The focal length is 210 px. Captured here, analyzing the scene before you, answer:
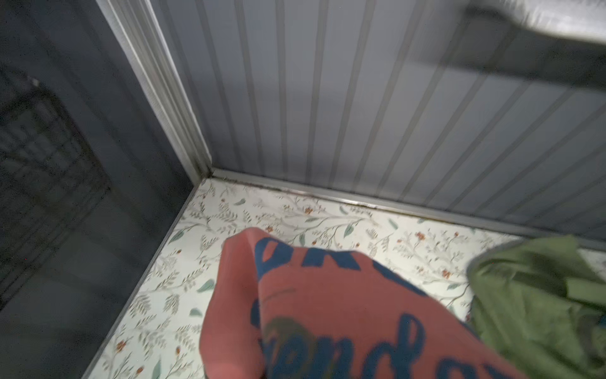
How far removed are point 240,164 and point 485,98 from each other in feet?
1.566

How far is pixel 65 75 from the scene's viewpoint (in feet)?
0.821

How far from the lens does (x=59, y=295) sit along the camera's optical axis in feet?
0.918

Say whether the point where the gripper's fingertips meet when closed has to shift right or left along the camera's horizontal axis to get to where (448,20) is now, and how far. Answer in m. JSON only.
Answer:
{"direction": "right", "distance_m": 0.175}

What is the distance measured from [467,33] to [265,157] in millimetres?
384

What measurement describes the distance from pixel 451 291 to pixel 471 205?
0.660 feet

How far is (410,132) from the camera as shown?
14.61 inches

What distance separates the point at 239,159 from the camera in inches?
20.21

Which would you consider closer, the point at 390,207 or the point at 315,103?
the point at 315,103

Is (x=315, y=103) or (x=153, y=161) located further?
(x=153, y=161)

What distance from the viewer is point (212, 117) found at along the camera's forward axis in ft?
1.416

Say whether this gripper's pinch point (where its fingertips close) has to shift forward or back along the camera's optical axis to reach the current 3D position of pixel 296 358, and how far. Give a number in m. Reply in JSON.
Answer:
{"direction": "back", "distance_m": 0.037}

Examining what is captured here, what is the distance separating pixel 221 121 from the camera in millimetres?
435

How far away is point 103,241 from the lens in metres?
0.328

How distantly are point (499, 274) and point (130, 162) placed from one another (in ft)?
2.117

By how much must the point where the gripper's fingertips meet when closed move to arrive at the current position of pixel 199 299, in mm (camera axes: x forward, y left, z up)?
(261, 173, -121)

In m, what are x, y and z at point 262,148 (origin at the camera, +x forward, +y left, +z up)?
(0.472, 0.090, 0.084)

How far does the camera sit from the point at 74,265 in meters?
0.293

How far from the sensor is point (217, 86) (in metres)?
0.378

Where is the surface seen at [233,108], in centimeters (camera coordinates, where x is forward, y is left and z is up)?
(40.6, 13.3, 14.5)

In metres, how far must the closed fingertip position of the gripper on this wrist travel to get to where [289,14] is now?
0.325

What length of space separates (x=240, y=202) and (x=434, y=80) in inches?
15.89

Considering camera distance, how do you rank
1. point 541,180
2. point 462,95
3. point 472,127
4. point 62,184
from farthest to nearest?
1. point 541,180
2. point 472,127
3. point 462,95
4. point 62,184

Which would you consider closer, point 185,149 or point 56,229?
point 56,229

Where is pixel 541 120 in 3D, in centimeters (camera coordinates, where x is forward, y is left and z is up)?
(31.5, -35.5, 9.6)

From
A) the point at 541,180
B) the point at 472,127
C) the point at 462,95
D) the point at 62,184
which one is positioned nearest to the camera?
the point at 62,184

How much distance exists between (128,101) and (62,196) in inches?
6.11
